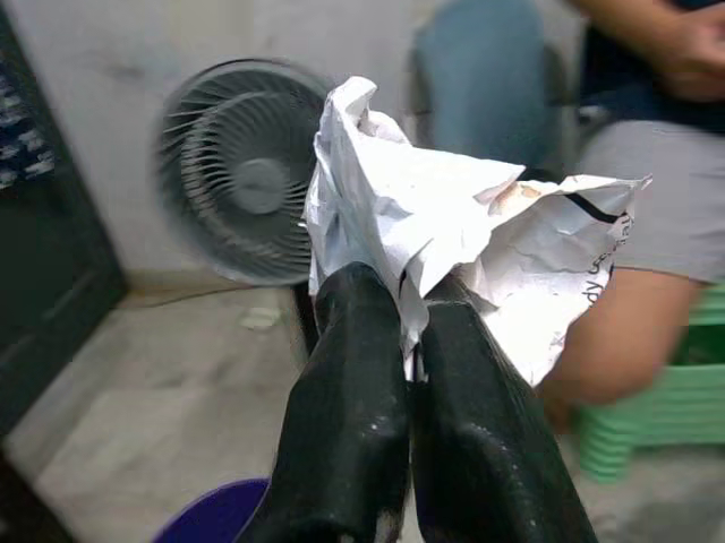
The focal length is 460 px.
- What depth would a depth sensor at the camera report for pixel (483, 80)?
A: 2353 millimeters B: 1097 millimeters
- B
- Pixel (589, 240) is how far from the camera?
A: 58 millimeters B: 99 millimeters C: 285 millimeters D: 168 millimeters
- B
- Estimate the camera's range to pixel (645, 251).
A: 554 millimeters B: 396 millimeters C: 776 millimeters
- A
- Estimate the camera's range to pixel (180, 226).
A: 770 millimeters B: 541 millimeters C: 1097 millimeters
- B
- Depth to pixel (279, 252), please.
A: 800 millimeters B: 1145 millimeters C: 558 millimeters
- C
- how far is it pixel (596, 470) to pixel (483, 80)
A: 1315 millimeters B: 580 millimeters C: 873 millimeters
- C
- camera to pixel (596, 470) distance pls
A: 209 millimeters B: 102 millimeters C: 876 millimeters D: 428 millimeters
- C
